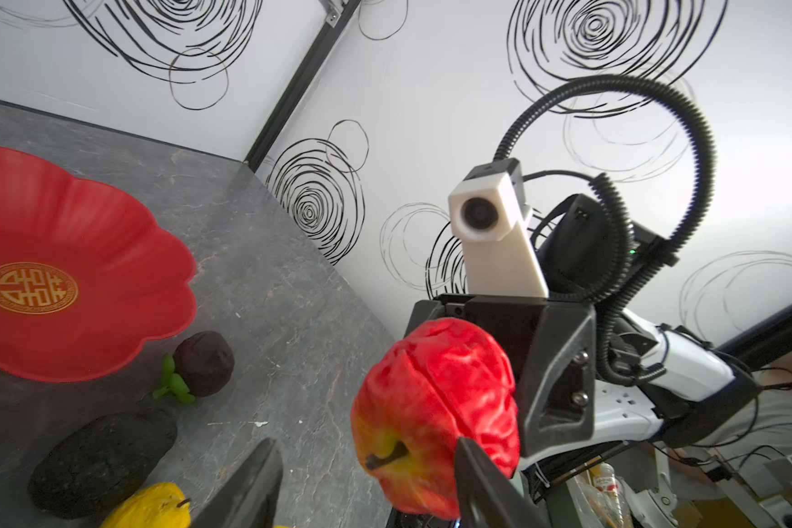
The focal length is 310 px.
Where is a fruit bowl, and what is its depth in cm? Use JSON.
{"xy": [64, 277], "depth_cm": 30.9}
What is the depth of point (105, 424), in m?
0.211
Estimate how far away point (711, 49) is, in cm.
51.0
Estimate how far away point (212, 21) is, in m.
0.552
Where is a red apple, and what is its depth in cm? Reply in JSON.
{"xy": [437, 394], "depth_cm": 11.0}
